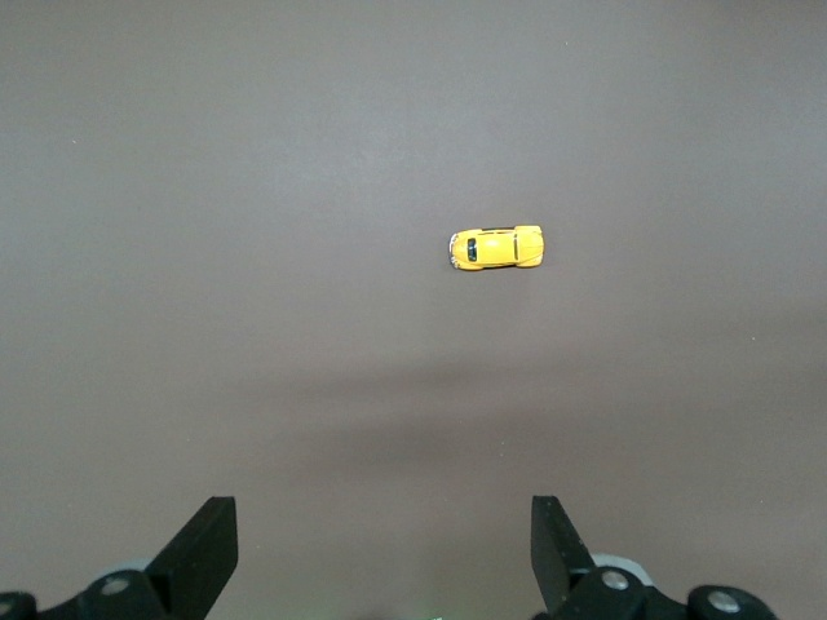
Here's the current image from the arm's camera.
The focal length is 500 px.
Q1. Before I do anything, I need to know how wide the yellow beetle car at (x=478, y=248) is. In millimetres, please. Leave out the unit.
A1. 44

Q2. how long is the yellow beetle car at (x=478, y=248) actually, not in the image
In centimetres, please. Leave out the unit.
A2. 10.6

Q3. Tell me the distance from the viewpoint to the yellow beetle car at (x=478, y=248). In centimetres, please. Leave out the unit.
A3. 56.8

